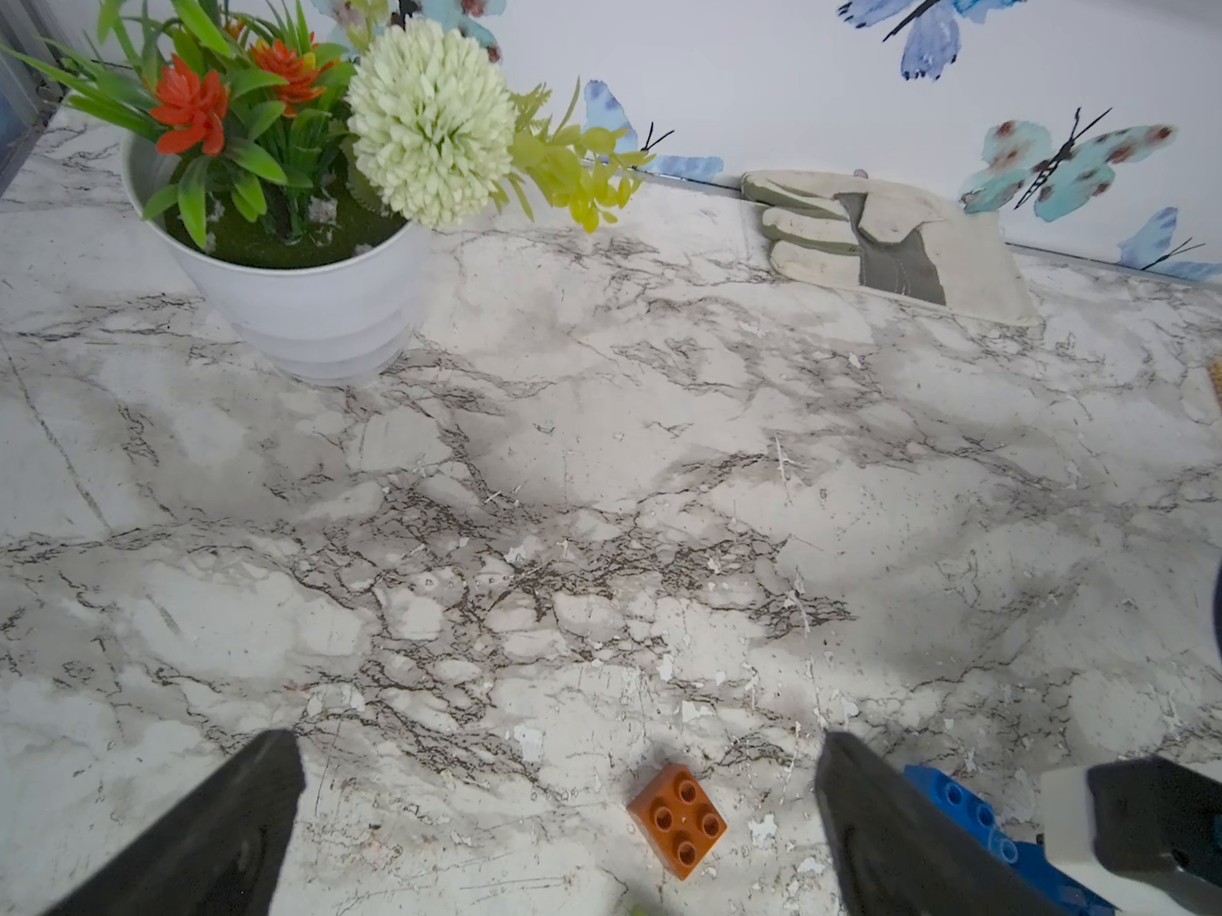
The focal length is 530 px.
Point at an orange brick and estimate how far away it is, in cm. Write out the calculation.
Location: (679, 819)
Edge pixels: (648, 841), (709, 799)
Size in the image = sqrt((709 - 648)^2 + (841 - 799)^2) = 74 px
Physical size ≈ 3.4 cm
Depth = focal length * physical size / size in the image = 530 * 3.4 / 74 = 24.4 cm
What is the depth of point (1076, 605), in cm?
34.4
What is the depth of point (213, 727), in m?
0.245
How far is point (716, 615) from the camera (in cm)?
30.5
